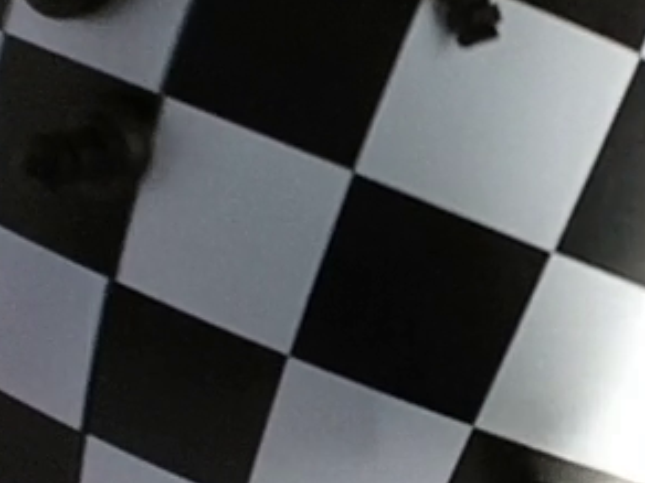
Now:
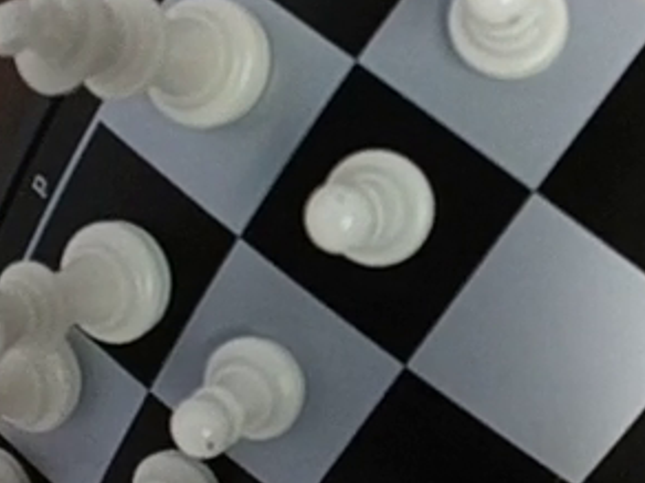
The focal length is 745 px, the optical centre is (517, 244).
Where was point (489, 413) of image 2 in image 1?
out of view
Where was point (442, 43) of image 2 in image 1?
out of view
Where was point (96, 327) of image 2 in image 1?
out of view
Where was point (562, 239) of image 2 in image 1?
out of view
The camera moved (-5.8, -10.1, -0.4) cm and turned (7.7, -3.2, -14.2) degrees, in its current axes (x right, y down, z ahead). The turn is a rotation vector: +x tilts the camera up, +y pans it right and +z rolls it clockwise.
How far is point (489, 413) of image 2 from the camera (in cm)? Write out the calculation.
Same point in image 1: out of view, so can't triangulate
Depth ~ 10.7 cm
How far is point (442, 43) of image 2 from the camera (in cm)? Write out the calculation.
Same point in image 1: out of view, so can't triangulate
Depth ~ 10.1 cm
